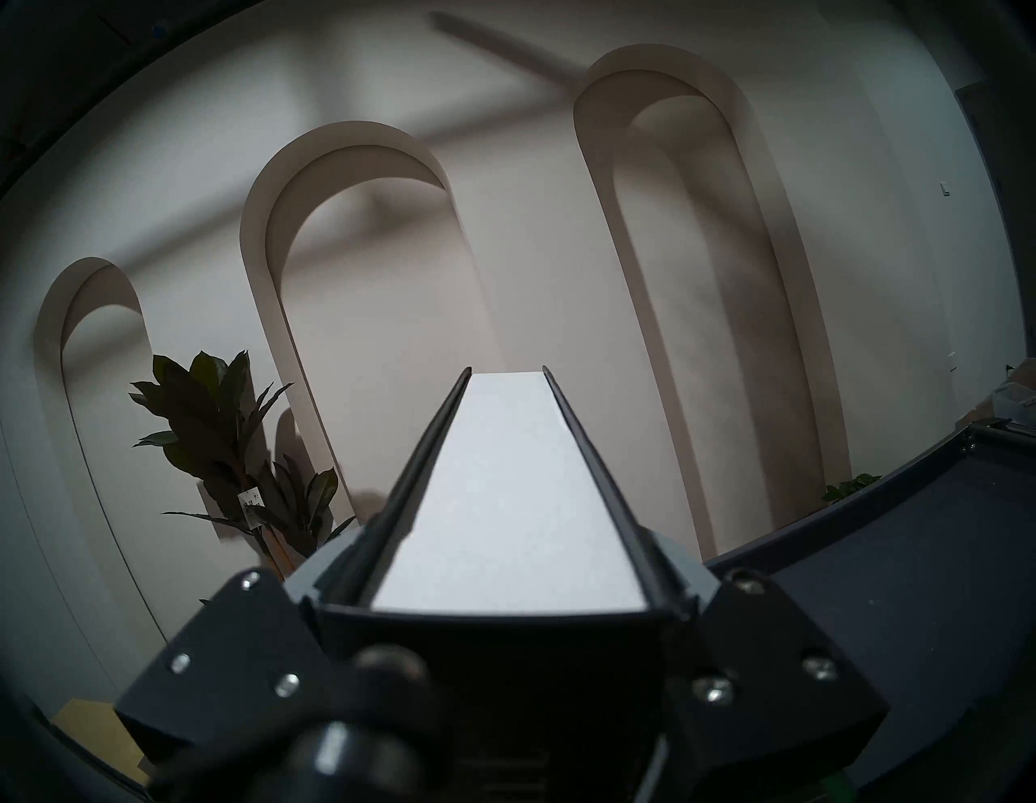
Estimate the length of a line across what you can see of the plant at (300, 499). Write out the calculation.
Actual size ≈ 27.2 cm
Opposite edges: (275, 529), (328, 469)
Size in pixels = √((328 − 275)² + (529 − 469)²) = 80 px
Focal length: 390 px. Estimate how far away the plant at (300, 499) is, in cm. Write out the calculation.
Distance = focal length × actual size ÷ size in pixels = 390 × 27.2 ÷ 80 = 132.6 cm
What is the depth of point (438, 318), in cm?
155.3
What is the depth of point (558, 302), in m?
1.39
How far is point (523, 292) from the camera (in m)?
1.38
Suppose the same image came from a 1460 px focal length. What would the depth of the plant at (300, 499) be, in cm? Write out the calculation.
Distance = focal length × actual size ÷ size in pixels = 1460 × 27.2 ÷ 80 = 496.4 cm
